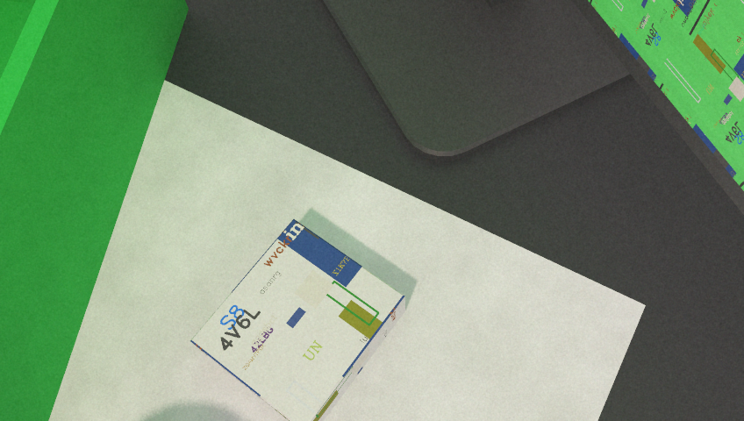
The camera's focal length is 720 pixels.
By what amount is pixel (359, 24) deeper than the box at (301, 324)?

~3.9 inches

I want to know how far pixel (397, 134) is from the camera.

~17.0 inches

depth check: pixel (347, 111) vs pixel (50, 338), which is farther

pixel (347, 111)

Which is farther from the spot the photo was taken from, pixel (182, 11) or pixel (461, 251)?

pixel (182, 11)

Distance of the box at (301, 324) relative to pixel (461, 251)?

~4.0 inches

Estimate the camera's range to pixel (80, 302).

~15.3 inches

